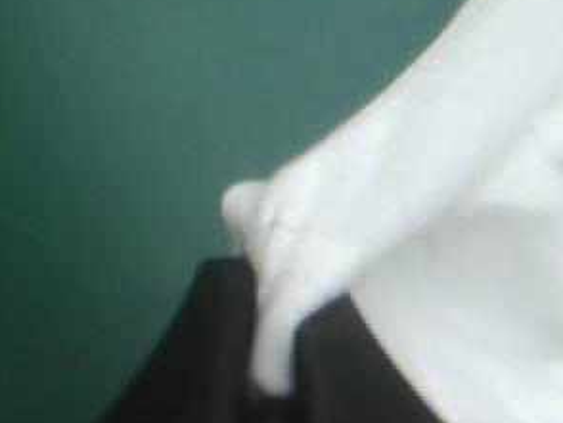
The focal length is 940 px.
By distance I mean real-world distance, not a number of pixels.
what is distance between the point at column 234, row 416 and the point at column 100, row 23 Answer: I'd say 38.8 cm.
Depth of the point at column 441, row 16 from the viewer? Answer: 45.4 cm or so.
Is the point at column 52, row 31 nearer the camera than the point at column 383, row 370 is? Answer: no
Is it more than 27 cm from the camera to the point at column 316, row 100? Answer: yes
